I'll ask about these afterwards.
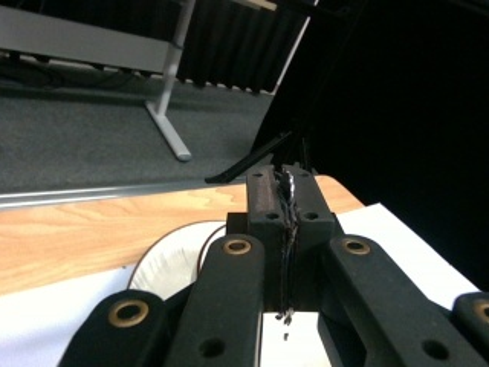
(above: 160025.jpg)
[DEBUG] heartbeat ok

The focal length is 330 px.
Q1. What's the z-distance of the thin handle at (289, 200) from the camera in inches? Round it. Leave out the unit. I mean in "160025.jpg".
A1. 4

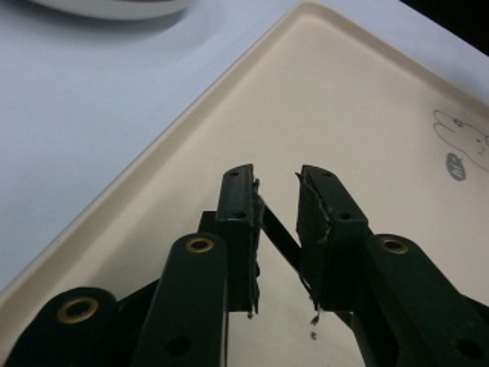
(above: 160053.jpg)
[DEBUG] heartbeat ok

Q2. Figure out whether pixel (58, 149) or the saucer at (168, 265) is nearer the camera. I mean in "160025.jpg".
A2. saucer at (168, 265)

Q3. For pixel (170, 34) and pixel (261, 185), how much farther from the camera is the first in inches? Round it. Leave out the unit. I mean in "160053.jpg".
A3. 2

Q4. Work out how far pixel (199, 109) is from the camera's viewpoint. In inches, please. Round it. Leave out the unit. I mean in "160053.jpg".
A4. 7

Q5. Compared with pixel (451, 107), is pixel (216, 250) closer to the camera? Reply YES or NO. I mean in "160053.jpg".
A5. YES

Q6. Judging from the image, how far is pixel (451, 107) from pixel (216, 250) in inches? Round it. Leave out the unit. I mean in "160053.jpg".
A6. 13

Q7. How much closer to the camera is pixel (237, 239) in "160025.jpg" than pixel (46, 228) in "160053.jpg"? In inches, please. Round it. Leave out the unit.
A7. 2

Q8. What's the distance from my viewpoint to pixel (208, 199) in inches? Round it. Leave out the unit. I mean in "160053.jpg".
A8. 6

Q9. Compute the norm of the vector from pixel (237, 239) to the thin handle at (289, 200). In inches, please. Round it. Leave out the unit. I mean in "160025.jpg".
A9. 1

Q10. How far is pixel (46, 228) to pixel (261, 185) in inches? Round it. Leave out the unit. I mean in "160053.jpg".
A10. 4

